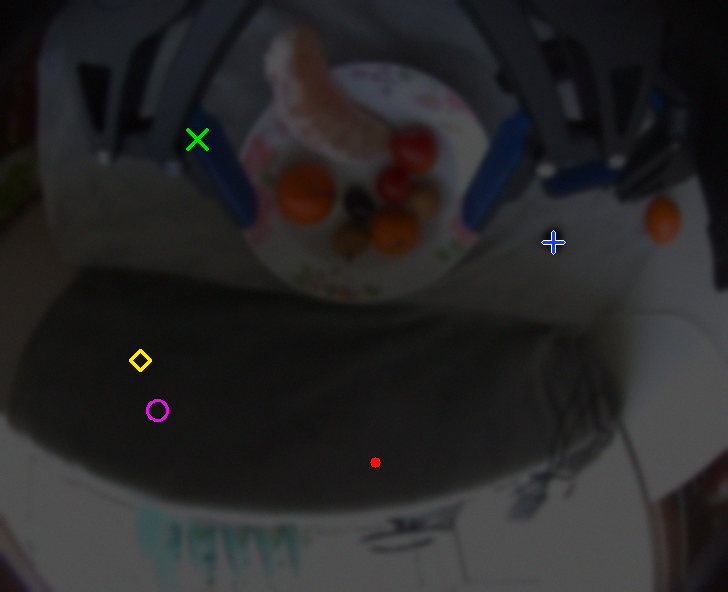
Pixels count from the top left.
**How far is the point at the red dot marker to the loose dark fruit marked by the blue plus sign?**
27.0 centimeters.

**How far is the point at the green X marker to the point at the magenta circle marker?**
18.8 centimeters.

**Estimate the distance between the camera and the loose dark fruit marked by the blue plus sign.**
24.0 centimeters.

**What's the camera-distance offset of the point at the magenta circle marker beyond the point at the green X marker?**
9.6 centimeters.

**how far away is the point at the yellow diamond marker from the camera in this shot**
17.2 centimeters.

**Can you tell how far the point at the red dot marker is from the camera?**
18.9 centimeters.

